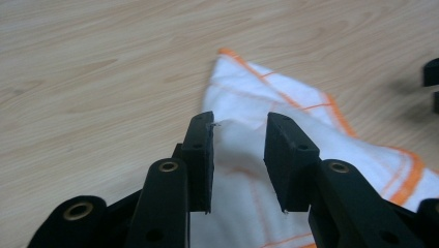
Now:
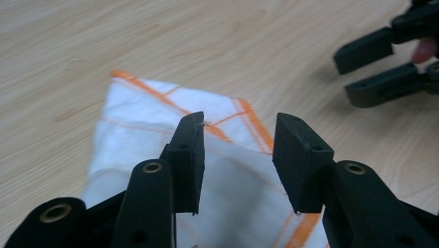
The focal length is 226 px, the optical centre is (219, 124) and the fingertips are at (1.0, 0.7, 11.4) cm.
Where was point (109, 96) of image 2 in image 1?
[217, 68]
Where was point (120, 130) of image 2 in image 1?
[231, 96]
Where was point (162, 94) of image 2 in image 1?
[260, 75]
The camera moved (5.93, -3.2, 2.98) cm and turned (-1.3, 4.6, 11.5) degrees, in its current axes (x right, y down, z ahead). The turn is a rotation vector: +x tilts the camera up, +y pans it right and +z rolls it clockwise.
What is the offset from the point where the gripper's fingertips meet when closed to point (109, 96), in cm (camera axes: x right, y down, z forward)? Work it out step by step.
In image 1: (217, 68)
Lens distortion: small
With the camera's turn undone = (217, 68) rotated by (1.3, -4.6, -11.5) degrees = (187, 66)
Shift in x = 187 − 109 = 78 px
Pixels from centre = 187 − 219 = -32 px
Depth = (focal length × move right − pixels from centre × move ahead) ÷ shift = (226 × 5.93 − (-32) × 2.98) ÷ 78 = (1340.18 − (-95.36)) ÷ 78 = 1435.54 ÷ 78 = 18.4 cm
Right of the camera = (x − centre x) × depth ÷ focal length = (109 − 219) × 18.4 ÷ 226 = -9.0 cm
Down from the camera = (y − centre y) × depth ÷ focal length = (96 − 124) × 18.4 ÷ 226 = -2.3 cm
Offset = (right, down, depth) − fingertips = (-9.0, -2.3, 18.4) − (1.0, 0.7, 11.4) = (-10.0, -3.0, 7.0) cm
If I closed now, would that point be between the fingertips? no
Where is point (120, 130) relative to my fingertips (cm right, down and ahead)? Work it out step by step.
In image 1: (231, 96)
Lens distortion: small
With the camera's turn undone = (231, 96) rotated by (1.3, -4.6, -11.5) degrees = (207, 91)
Shift in x = 207 − 120 = 87 px
Pixels from centre = 207 − 219 = -12 px
Depth = (focal length × move right − pixels from centre × move ahead) ÷ shift = (226 × 5.93 − (-12) × 2.98) ÷ 87 = (1340.18 − (-35.76)) ÷ 87 = 1375.94 ÷ 87 = 15.8 cm
Right of the camera = (x − centre x) × depth ÷ focal length = (120 − 219) × 15.8 ÷ 226 = -6.9 cm
Down from the camera = (y − centre y) × depth ÷ focal length = (130 − 124) × 15.8 ÷ 226 = 0.4 cm
Offset = (right, down, depth) − fingertips = (-6.9, 0.4, 15.8) − (1.0, 0.7, 11.4) = (-7.9, -0.3, 4.4) cm
If I closed now, would that point be between the fingertips? no
